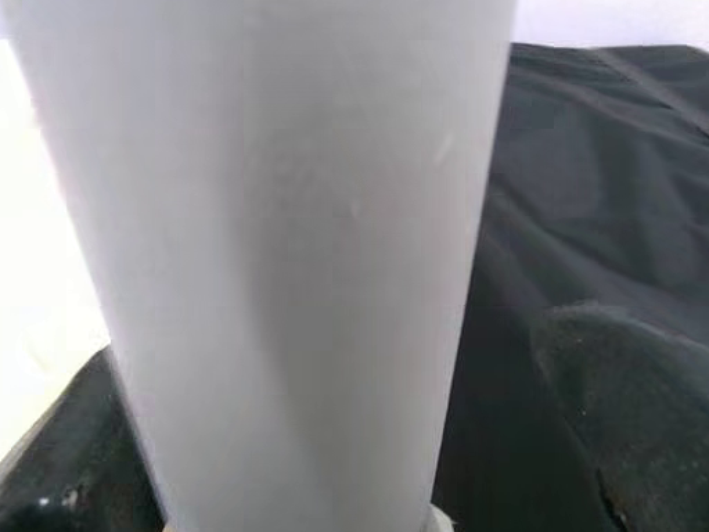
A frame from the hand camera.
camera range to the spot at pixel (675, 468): 6.6 cm.
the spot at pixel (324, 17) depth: 3.8 cm.
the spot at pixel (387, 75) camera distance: 4.3 cm.
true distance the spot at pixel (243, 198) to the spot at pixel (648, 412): 5.9 cm.
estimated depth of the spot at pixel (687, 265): 26.2 cm.
